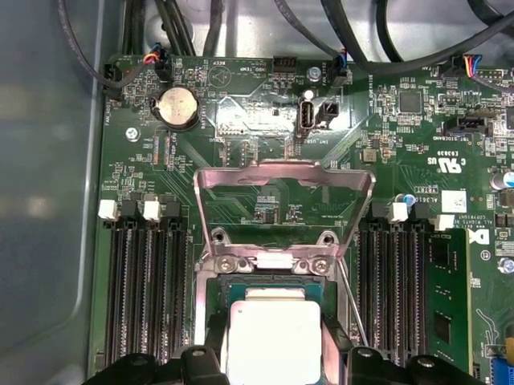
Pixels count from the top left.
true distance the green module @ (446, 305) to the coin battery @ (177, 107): 15.8 centimetres
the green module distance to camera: 14.1 centimetres
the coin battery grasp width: 2.2 centimetres
